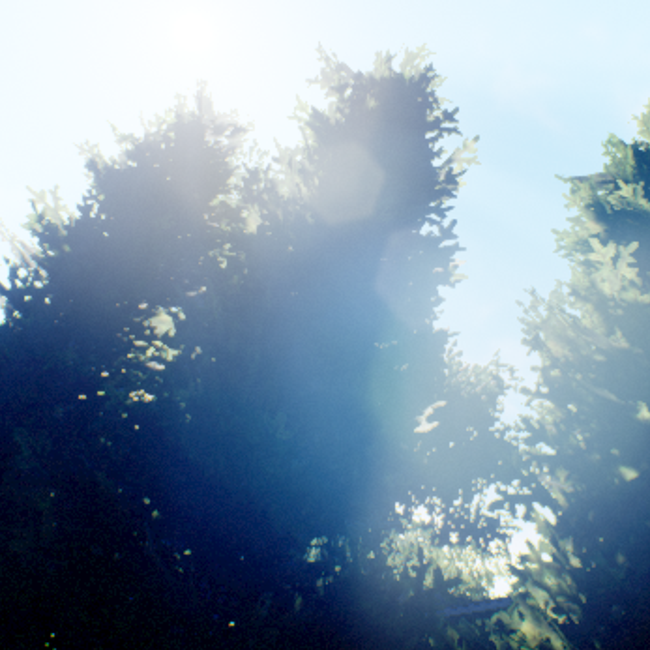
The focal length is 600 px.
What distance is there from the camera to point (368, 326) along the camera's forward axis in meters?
8.43

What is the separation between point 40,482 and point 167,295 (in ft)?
15.9

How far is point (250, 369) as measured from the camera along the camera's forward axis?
25.4 ft

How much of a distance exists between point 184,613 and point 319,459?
2.13 meters

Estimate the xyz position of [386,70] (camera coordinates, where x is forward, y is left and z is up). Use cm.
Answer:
(1159, -125, 524)

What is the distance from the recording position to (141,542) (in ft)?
29.5

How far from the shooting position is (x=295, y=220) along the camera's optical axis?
940cm

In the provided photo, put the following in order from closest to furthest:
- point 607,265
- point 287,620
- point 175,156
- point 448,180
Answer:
point 287,620 < point 607,265 < point 448,180 < point 175,156

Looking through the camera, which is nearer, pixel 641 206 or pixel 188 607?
pixel 188 607

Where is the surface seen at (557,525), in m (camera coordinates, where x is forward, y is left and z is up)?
(7.38, -2.77, -2.32)

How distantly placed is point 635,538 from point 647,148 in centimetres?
686

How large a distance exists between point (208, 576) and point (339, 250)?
462 centimetres

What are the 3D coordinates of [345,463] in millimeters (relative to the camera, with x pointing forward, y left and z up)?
(8129, -291, -1717)

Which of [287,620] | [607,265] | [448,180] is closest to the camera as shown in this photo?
[287,620]

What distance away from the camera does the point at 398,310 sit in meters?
9.14

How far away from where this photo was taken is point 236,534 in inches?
318

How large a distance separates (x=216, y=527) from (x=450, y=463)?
87.8 feet

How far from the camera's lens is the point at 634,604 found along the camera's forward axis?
6755mm

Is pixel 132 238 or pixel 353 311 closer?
pixel 353 311

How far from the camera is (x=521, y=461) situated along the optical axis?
7458 millimetres

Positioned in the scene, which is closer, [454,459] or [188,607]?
[188,607]

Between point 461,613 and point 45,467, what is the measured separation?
37.1 ft

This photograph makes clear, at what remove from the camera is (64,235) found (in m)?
11.5
